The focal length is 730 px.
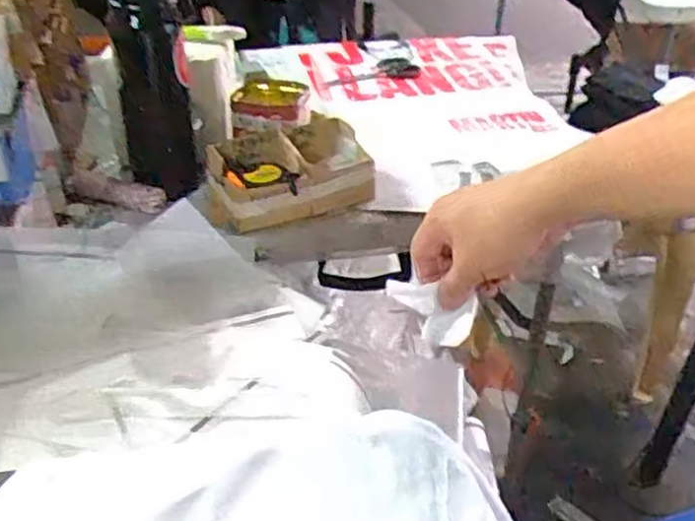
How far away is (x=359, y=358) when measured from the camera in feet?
3.531

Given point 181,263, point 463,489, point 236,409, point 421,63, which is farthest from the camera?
point 421,63

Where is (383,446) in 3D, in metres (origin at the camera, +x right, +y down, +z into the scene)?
(0.023, 0.116, 0.457)

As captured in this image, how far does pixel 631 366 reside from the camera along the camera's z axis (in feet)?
5.485

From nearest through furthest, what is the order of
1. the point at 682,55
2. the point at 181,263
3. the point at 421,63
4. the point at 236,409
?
the point at 236,409, the point at 181,263, the point at 421,63, the point at 682,55

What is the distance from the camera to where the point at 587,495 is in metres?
1.336

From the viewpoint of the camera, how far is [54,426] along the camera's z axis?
0.625 m

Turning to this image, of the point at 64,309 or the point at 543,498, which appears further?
the point at 543,498

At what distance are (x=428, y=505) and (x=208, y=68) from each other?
0.628m

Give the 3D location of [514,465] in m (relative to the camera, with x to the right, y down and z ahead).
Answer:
(0.314, 0.387, 1.383)

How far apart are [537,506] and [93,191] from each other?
956 mm

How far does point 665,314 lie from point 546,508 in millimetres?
657

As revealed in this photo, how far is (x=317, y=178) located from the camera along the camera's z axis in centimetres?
81.7

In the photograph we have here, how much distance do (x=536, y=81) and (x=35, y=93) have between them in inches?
88.50

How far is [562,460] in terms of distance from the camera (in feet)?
4.575

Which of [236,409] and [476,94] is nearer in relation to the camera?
[236,409]

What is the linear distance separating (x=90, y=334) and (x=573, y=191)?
47.7cm

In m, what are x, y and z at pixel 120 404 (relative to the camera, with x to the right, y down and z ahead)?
(-0.199, 0.126, 0.643)

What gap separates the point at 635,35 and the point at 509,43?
87.8 cm

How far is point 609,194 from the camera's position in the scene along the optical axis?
0.457m

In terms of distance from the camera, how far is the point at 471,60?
1238 mm

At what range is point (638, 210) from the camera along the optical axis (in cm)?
45.5

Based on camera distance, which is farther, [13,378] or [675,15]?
[675,15]
